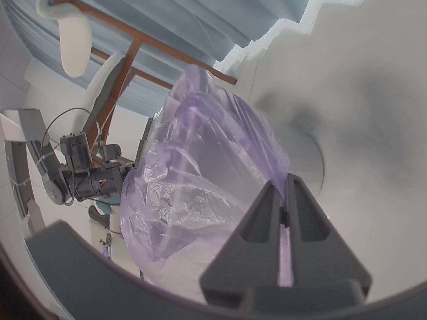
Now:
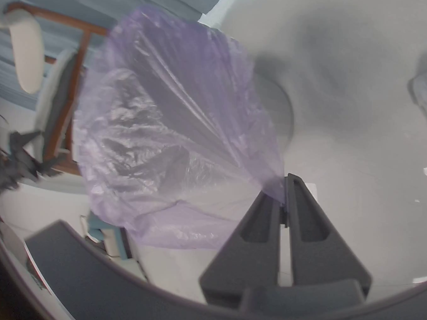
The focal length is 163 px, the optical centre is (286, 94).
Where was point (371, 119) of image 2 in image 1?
[394, 196]
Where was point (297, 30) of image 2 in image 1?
[342, 85]
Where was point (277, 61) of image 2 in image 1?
[317, 113]
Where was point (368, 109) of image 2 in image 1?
[393, 187]
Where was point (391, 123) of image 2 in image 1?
[411, 205]
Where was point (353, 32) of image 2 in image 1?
[396, 102]
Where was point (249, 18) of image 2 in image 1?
[295, 56]
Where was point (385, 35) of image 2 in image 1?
out of view
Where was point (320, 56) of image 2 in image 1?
[360, 121]
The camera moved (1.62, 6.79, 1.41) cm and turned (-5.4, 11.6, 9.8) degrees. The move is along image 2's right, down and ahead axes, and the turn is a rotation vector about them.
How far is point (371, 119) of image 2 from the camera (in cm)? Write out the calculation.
In image 1: (394, 196)
Lens distortion: too large to triangulate
Estimated depth ≈ 20.7 cm
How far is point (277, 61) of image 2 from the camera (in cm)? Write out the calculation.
In image 1: (317, 113)
Lens distortion: small
Without the rotation = (317, 113) rotated by (5.4, -11.6, -9.8) degrees = (285, 95)
Parallax in y = 95 - 61 = 34 px
Pixels from centre = 95 - 94 = 1 px
Depth = (focal length * move down - pixels from centre * move ahead) / parallax = (163 * 6.79 - 1 * 1.41) / 34 = (1106.77 - 1.41) / 34 = 1105.36 / 34 = 32.5 cm
